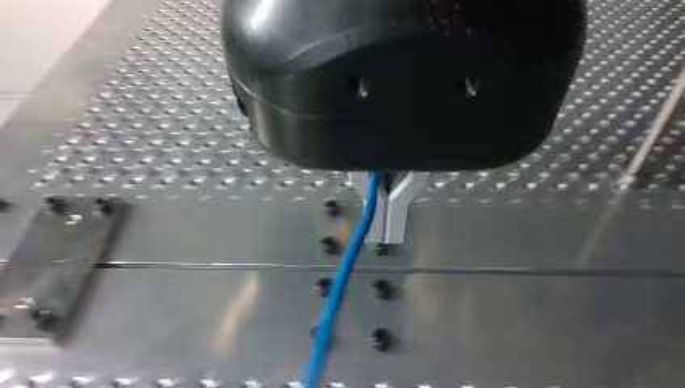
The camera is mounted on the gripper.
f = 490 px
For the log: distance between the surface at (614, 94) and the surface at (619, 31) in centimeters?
Looks like 11.9 cm.
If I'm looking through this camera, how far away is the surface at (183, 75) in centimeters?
42.1 cm from the camera.
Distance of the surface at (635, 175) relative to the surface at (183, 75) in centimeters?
That's roughly 35.7 cm.
